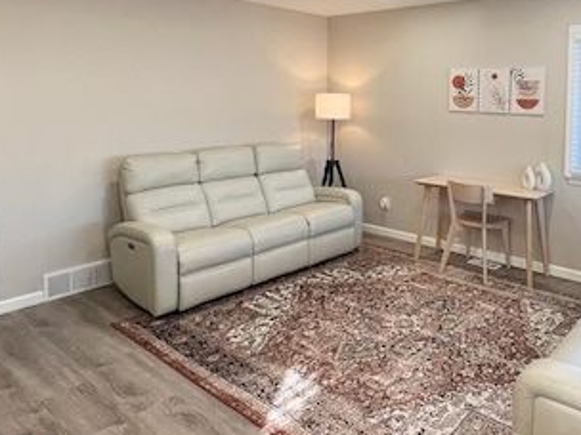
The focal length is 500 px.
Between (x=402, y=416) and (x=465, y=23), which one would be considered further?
(x=465, y=23)

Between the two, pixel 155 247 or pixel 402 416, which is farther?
pixel 155 247

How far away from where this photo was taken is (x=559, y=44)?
3.57 metres

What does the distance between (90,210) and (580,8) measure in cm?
411

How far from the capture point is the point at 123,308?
13.2ft

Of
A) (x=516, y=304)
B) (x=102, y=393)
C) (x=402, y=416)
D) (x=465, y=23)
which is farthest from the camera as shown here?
(x=465, y=23)

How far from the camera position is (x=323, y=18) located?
5.42 meters

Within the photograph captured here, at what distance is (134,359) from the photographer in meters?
3.29

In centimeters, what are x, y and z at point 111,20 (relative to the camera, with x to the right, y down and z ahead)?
(-134, -156, 408)

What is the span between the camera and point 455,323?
3324 mm

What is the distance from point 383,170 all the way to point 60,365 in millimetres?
3191

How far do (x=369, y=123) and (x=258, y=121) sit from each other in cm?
115

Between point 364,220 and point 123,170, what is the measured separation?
8.30 feet

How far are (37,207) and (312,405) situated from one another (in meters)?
2.54

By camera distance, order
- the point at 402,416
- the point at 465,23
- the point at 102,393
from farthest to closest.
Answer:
the point at 465,23 → the point at 102,393 → the point at 402,416

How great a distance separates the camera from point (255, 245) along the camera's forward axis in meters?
4.04

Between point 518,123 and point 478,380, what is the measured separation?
7.52 ft

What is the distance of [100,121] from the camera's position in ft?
13.8

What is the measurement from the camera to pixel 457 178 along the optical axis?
441cm

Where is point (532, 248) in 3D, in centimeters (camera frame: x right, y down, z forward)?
(201, 27, 397)

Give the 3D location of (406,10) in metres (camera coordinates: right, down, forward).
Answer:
(1.13, -2.05, 4.61)

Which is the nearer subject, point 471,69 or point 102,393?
point 102,393

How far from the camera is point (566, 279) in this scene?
3.90 metres
